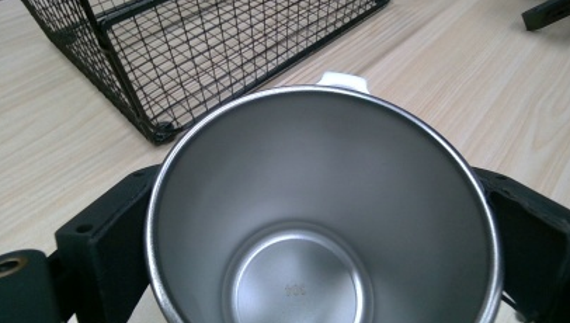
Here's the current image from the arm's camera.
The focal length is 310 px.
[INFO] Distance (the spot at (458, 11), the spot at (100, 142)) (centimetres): 39.8
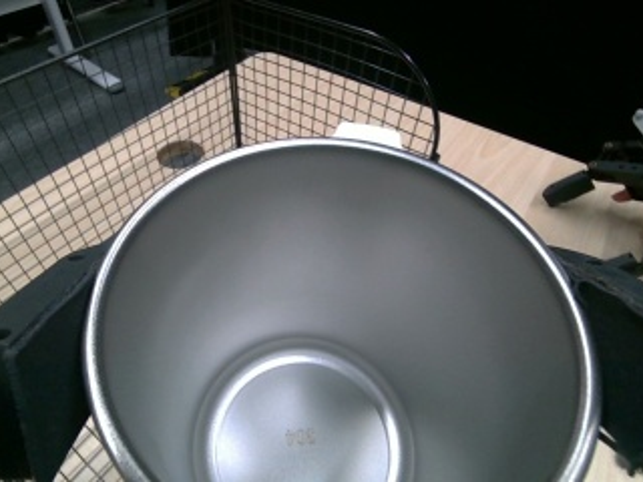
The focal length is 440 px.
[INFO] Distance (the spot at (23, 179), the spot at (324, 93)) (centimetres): 126.9
